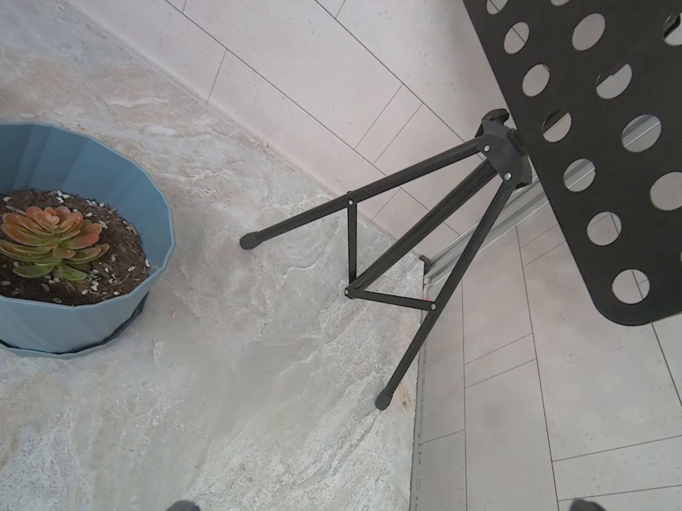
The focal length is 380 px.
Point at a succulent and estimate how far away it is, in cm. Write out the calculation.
Location: (52, 234)
Edges: (46, 275), (51, 207)
Apparent size = √((51 − 46)² + (275 − 207)²) = 68 px
Physical size ≈ 4.9 cm
Distance from the camera = focal length × physical size / apparent size = 380 × 4.9 / 68 = 27.4 cm
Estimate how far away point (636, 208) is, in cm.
26.2
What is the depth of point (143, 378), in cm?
36.0
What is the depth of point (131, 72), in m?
0.501
